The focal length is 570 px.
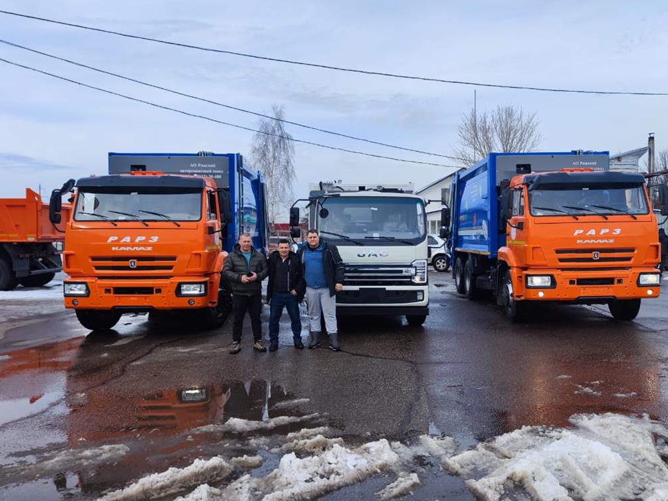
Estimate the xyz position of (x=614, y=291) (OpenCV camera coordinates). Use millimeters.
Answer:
(4629, 673, 9217)

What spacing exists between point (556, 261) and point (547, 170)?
306 centimetres

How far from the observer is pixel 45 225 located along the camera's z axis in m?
17.7

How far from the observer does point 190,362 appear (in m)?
7.67

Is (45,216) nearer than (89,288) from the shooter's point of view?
No

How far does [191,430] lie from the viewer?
494 centimetres

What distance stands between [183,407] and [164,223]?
13.3ft

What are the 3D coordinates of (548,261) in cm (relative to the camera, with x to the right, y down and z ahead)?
(354, 19, 926)

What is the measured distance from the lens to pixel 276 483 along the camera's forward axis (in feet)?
12.5

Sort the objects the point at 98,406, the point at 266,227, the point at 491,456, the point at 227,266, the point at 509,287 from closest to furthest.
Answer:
1. the point at 491,456
2. the point at 98,406
3. the point at 227,266
4. the point at 509,287
5. the point at 266,227

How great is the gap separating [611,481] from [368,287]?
19.1 feet

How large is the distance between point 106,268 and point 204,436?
480 cm

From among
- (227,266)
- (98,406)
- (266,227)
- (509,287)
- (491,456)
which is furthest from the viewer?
(266,227)

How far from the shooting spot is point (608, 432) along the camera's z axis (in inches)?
181

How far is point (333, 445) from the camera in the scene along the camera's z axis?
4462mm

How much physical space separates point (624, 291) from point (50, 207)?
9665 millimetres

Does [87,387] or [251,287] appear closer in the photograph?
[87,387]

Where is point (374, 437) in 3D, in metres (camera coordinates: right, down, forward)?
(0.33, 1.54, 4.67)

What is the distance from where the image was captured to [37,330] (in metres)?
11.0

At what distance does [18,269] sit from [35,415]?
13.8 metres

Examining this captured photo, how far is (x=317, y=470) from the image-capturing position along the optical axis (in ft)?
13.1

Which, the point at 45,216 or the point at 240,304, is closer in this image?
the point at 240,304

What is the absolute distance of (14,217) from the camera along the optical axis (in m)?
17.2
